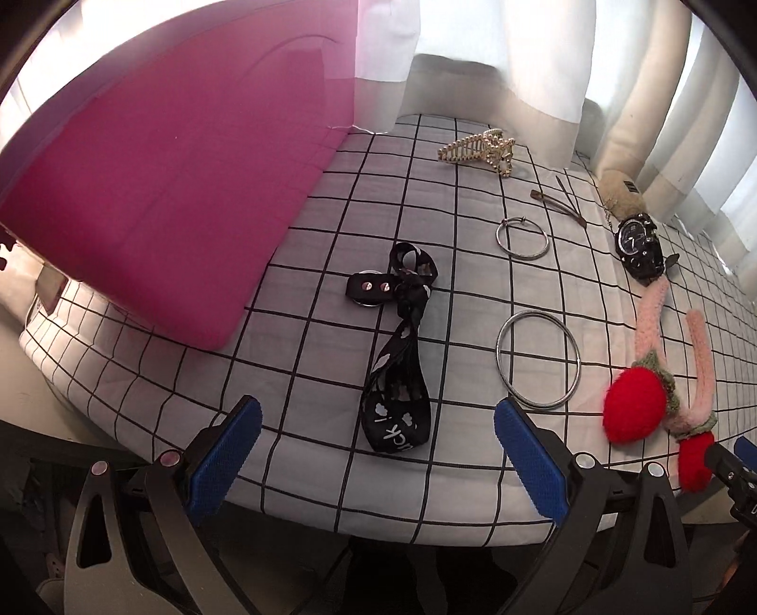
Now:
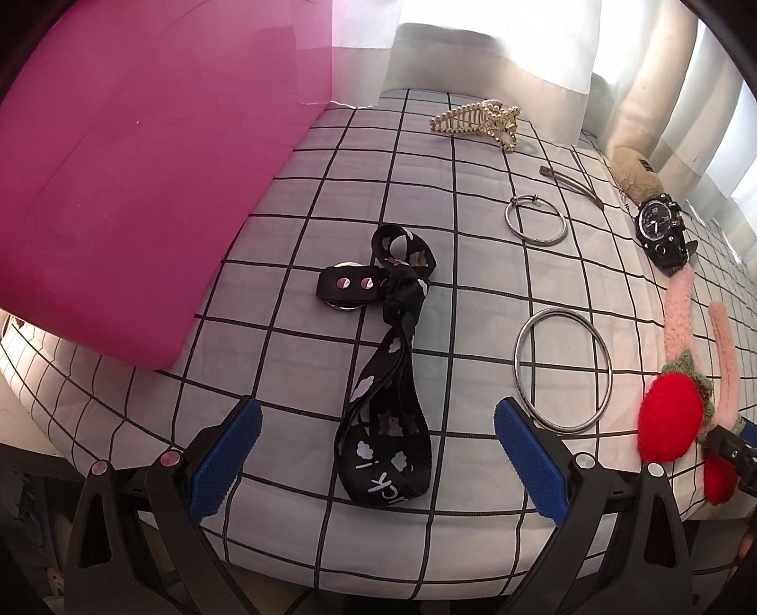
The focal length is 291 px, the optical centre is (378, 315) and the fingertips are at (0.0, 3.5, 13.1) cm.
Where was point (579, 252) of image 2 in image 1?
[558, 265]
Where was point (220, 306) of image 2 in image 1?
[266, 301]
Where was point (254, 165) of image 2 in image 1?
[289, 183]
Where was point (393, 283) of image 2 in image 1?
[405, 287]
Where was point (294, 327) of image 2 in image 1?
[328, 318]
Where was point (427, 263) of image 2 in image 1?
[431, 272]
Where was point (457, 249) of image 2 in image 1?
[455, 262]
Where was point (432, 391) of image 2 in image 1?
[432, 369]
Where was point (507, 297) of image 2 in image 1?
[493, 300]
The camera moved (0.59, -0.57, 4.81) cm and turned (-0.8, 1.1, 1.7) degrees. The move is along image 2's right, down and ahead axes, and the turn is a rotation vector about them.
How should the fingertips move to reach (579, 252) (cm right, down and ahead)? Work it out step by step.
Match in image 1: (558, 265)
Lens distortion: too large to triangulate
Depth by eye ~ 16.7 cm
Right of the camera ~ 14.3 cm
Down from the camera ~ -4.4 cm
From the fingertips = (right, down, depth) - fingertips = (14.3, -4.4, 16.7) - (0.0, 3.5, 13.1) = (14.3, -7.9, 3.6) cm
If I closed now, would that point be between the fingertips? no
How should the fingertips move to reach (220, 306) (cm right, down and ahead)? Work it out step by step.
Match in image 1: (266, 301)
Lens distortion: too large to triangulate
Depth by eye ~ 15.3 cm
Right of the camera ~ -9.3 cm
Down from the camera ~ -0.5 cm
From the fingertips = (right, down, depth) - fingertips = (-9.3, -0.5, 15.3) - (0.0, 3.5, 13.1) = (-9.3, -4.0, 2.2) cm
If I closed now, would that point be between the fingertips? no
